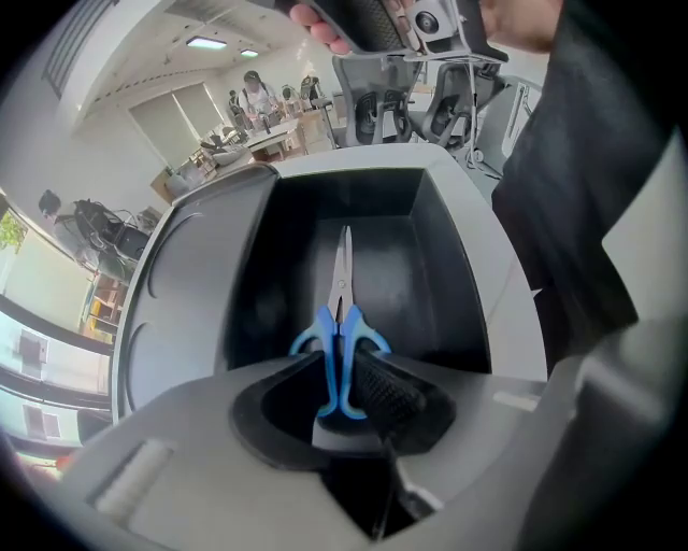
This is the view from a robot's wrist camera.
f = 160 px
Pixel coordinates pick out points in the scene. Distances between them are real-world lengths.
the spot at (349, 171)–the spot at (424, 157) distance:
19.3 centimeters
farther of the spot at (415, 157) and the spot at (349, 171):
the spot at (415, 157)
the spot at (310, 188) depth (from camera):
14.5 centimeters
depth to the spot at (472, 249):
14.5 centimeters
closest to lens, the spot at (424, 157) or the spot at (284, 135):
the spot at (424, 157)
